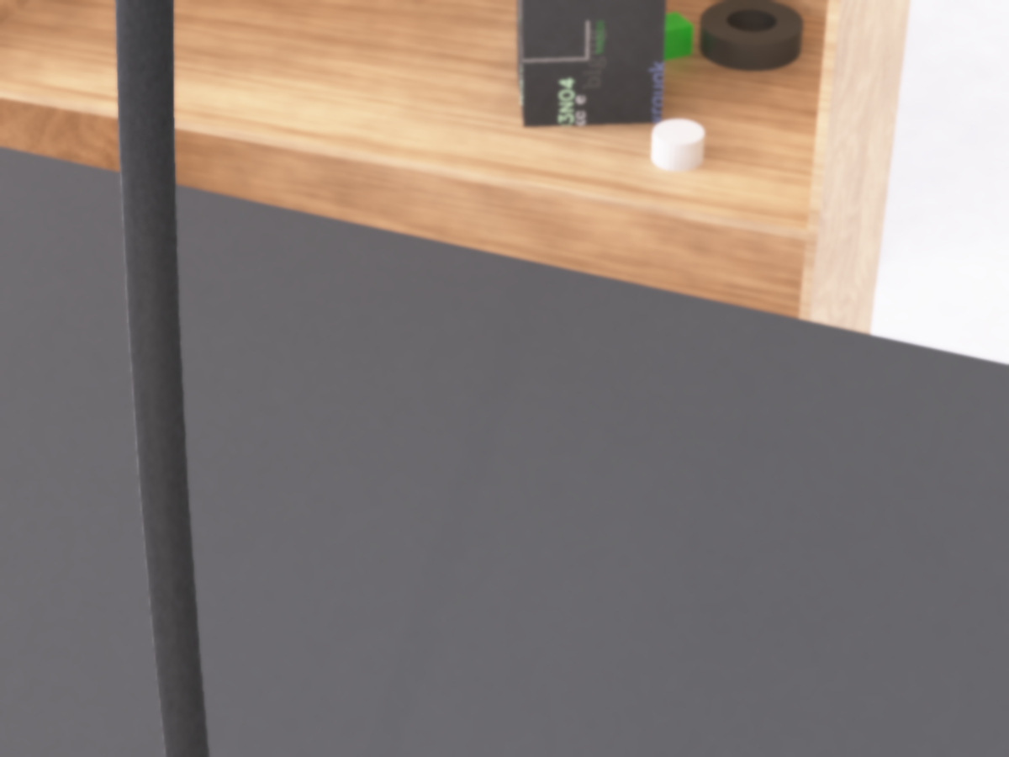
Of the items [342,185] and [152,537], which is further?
[342,185]

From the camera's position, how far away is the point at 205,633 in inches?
25.02

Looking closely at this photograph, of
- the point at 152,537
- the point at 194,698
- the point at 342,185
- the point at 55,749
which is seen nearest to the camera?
the point at 152,537

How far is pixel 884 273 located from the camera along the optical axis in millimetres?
2231

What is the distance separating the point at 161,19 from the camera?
0.973 feet

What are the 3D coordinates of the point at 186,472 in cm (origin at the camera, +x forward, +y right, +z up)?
(34.8, -5.6, -1.6)

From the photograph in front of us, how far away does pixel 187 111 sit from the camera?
4.002 ft

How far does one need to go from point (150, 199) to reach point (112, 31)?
3.399 ft

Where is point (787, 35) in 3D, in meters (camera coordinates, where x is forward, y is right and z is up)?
(1.252, 0.178, 0.215)

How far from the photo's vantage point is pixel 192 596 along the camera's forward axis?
1.190 ft

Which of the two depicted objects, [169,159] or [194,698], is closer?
[169,159]

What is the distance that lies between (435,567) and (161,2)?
0.384 meters

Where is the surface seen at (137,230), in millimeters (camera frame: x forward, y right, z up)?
(316, -58, 23)

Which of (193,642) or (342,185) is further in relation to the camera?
(342,185)

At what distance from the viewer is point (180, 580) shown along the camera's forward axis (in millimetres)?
358

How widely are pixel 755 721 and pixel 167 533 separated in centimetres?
29.5

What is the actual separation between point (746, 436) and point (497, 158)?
0.487 meters

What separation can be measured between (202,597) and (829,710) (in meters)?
0.204

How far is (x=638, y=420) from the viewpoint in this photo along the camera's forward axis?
28.49 inches

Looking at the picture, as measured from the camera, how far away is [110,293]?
2.604ft

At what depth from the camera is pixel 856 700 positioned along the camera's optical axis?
0.609 meters

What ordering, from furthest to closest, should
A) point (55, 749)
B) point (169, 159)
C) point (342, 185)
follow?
1. point (342, 185)
2. point (55, 749)
3. point (169, 159)
